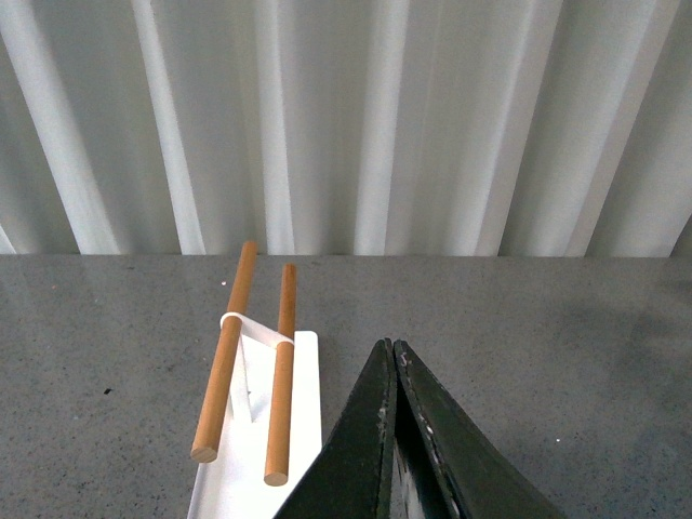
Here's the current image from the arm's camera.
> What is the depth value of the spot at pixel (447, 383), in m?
Depth: 0.472 metres.
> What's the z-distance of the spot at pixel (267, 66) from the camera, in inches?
Maybe 20.7 inches.
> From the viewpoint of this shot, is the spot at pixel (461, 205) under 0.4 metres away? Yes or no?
No
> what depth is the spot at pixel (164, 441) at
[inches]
15.7 inches or so.
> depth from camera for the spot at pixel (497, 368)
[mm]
495 millimetres or so.
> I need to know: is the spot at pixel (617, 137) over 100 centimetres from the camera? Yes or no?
No
